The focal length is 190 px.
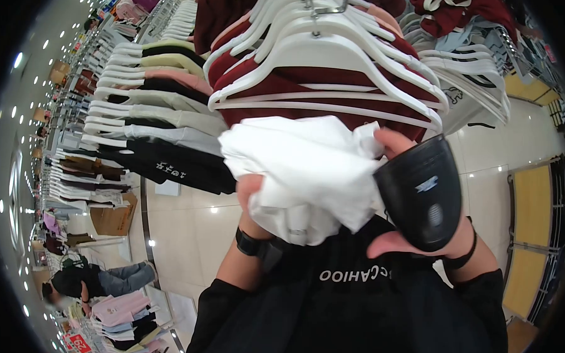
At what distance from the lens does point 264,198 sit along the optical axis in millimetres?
216

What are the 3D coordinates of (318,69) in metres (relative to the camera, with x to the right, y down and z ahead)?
(0.043, -0.130, 0.207)

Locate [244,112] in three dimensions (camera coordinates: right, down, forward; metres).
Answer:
(-0.075, -0.126, 0.360)

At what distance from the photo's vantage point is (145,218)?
1.724 meters

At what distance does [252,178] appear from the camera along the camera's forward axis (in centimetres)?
22.0

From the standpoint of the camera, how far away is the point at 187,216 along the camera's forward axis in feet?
5.178

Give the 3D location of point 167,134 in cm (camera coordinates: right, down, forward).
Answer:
(-21.7, -7.9, 31.0)

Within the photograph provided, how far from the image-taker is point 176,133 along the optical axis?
0.325 metres

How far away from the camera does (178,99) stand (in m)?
0.351

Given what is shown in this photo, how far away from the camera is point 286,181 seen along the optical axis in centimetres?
19.2

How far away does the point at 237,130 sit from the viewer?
21.5 cm

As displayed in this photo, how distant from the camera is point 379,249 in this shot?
157 mm

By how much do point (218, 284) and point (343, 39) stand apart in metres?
0.419
